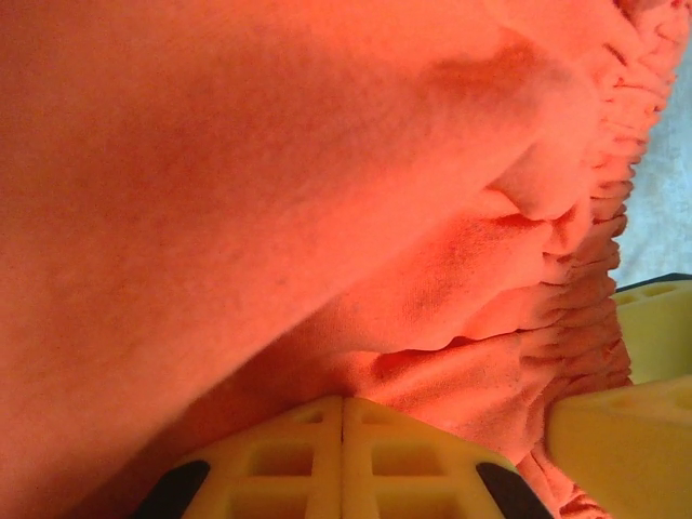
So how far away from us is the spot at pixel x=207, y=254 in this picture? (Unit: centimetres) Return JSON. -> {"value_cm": 6.2}
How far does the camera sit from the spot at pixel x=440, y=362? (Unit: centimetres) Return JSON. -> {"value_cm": 8.9}
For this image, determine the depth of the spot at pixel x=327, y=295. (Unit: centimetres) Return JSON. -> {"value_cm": 7.1}
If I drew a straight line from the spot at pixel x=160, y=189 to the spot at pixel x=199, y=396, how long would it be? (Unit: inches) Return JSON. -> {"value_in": 1.3}
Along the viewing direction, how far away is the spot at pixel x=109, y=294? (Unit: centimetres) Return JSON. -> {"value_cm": 6.0}
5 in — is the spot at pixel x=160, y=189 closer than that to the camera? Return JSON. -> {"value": true}
